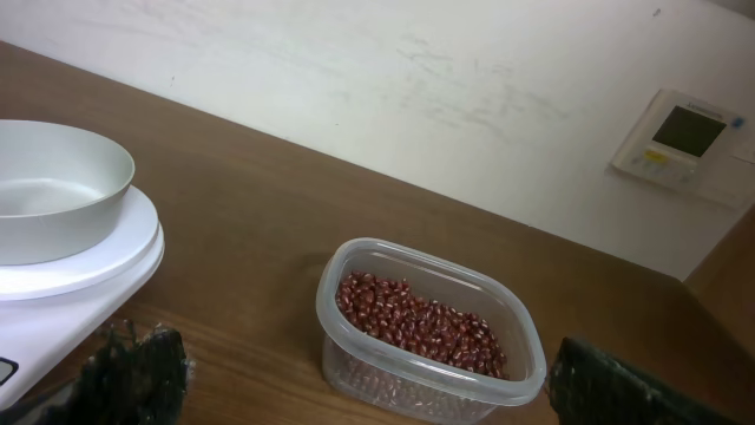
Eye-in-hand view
Operator: Is the left half of the image free of the part of the white scale at (61,294)?
Robot: no
Operator: Say someone nudges the white scale at (61,294) straight away from the middle of the picture. Would it slide left or right?
Robot: left
